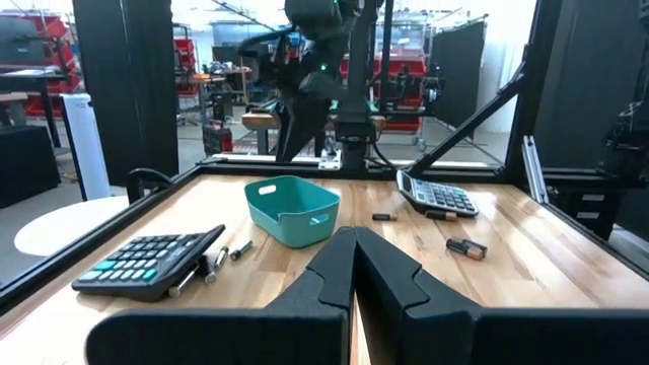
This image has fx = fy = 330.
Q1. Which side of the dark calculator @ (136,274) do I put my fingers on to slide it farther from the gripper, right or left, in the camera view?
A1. right

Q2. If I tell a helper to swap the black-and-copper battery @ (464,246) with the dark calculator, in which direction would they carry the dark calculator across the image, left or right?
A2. right

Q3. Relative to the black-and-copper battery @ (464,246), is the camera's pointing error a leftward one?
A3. yes

